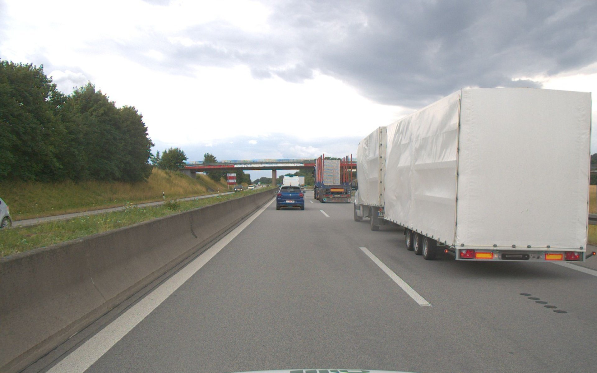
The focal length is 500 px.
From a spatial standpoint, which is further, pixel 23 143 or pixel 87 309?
pixel 23 143

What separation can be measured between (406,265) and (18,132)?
37.1 m

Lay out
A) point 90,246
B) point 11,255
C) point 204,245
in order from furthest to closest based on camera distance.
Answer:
point 204,245
point 90,246
point 11,255

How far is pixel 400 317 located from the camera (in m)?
5.86

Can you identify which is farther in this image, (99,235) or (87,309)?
(99,235)

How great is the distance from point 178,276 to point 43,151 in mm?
38437

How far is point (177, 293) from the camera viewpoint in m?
7.04

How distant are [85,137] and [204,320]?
50.8m

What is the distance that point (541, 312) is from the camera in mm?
6066

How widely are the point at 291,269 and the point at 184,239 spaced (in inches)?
116

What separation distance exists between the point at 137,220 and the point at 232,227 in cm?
818

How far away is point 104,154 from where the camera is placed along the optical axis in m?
57.5

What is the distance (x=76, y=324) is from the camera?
5.05 metres

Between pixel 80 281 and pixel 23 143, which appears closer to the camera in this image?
pixel 80 281

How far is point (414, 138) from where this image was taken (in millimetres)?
11462

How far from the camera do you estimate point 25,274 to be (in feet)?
14.9

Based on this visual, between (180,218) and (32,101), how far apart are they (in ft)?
118

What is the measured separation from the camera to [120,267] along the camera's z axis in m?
6.91

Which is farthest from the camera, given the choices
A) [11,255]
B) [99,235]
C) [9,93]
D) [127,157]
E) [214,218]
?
[127,157]

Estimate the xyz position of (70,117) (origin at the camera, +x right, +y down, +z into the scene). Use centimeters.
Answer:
(-2190, -587, 4718)

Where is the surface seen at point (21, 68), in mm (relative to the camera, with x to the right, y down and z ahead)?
(-25276, -9806, 45104)

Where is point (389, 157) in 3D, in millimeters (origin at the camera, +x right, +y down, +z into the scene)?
(2498, -735, 14652)

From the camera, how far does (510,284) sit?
7610 millimetres
